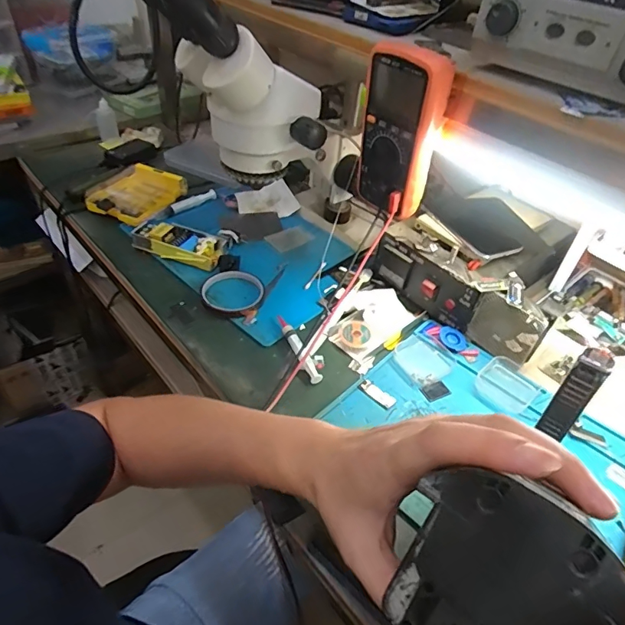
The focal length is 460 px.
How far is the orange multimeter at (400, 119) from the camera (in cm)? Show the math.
Opposite edges: (418, 46), (377, 208)
Real span ≈ 19.3 cm
Span in the image = √((418 − 377)² + (208 − 46)²) = 167 px
Distance from the camera = focal length × real span ÷ span in the image = 460 × 19.3 ÷ 167 = 53.2 cm
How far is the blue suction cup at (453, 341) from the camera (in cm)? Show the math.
Opposite edges: (441, 327), (465, 349)
Real span ≈ 4.2 cm
Span in the image = √((465 − 441)² + (349 − 327)²) = 33 px
Distance from the camera = focal length × real span ÷ span in the image = 460 × 4.2 ÷ 33 = 58.5 cm
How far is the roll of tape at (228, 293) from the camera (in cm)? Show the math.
Opposite edges: (200, 292), (264, 292)
Real span ≈ 8.9 cm
Span in the image = 264 − 200 = 64 px
Distance from the camera = focal length × real span ÷ span in the image = 460 × 8.9 ÷ 64 = 64.0 cm
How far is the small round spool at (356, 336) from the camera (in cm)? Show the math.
Opposite edges: (338, 334), (371, 334)
Real span ≈ 4.2 cm
Span in the image = 371 − 338 = 33 px
Distance from the camera = focal length × real span ÷ span in the image = 460 × 4.2 ÷ 33 = 58.5 cm
